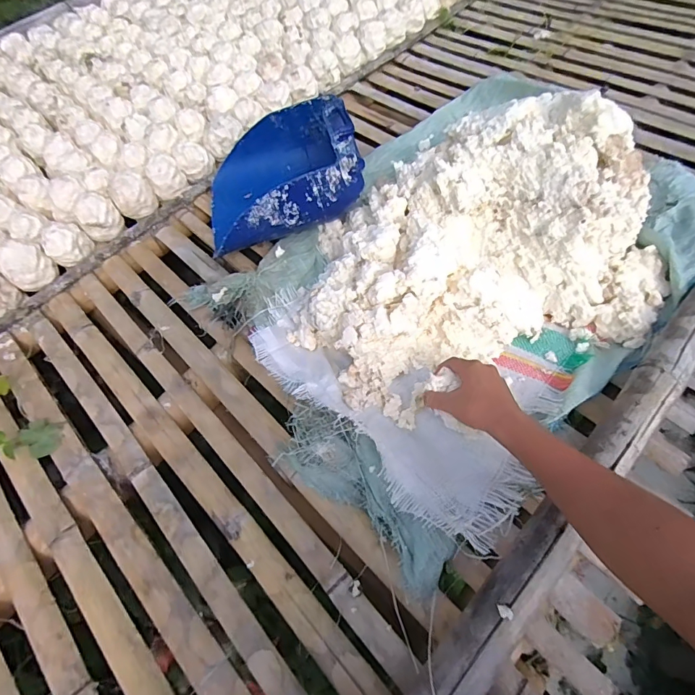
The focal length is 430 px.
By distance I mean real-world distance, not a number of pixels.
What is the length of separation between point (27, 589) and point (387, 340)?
61.1cm

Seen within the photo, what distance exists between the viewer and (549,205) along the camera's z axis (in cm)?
66.6

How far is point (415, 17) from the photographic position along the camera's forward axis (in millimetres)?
1189

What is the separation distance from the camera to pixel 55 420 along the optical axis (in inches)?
28.40

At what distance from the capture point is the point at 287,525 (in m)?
0.600

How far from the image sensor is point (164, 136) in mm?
967

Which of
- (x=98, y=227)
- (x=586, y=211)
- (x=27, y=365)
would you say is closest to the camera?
(x=586, y=211)

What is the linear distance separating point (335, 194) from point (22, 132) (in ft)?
2.665

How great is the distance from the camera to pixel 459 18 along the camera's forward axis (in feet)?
4.059

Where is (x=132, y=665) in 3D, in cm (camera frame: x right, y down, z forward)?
(-26.5, 39.1, 52.8)

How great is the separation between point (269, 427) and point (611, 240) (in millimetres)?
602

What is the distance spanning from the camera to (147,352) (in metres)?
0.783

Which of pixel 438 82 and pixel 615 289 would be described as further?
pixel 438 82

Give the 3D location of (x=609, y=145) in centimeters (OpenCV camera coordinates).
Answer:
(39.8, -30.7, 65.2)

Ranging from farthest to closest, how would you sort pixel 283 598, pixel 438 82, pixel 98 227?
pixel 438 82
pixel 98 227
pixel 283 598

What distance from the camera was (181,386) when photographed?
743mm

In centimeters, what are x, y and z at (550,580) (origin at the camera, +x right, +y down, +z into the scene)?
(21.8, 25.1, 46.1)

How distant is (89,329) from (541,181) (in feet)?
2.738

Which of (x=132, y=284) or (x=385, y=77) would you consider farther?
(x=385, y=77)

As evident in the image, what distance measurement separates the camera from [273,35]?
1167 mm

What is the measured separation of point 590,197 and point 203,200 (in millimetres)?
771

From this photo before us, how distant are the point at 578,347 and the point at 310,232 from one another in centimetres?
52.3

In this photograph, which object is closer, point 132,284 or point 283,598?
point 283,598
